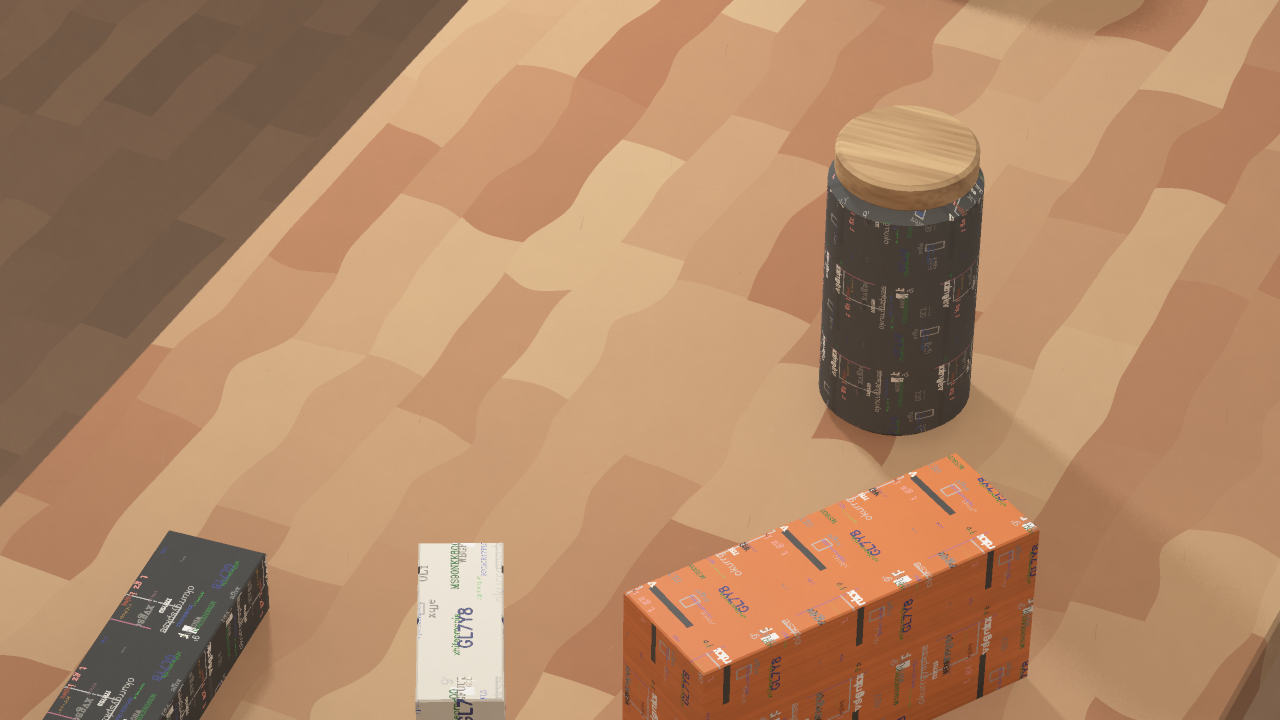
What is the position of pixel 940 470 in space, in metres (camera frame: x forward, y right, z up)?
(2.022, 0.136, -0.050)

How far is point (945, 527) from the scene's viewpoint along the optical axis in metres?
1.991

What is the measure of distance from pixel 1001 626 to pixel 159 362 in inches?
18.37

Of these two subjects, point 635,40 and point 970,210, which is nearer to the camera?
point 970,210

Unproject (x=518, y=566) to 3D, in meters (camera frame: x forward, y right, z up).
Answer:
(2.105, -0.057, -0.097)

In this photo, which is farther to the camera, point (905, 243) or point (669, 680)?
point (905, 243)

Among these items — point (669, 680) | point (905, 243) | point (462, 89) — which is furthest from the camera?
point (462, 89)

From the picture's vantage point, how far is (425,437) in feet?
7.147

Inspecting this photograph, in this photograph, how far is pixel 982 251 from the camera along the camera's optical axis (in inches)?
90.55

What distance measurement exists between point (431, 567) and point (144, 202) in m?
2.051

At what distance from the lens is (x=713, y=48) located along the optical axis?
2.441m

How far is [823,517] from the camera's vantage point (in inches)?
78.58

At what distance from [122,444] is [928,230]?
0.406 metres

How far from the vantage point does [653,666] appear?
76.99 inches

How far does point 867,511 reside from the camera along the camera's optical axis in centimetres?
199.9

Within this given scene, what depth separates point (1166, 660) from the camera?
205.8 cm

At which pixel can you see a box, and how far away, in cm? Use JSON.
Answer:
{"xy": [844, 611], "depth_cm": 194.7}

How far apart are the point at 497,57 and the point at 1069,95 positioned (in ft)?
1.017
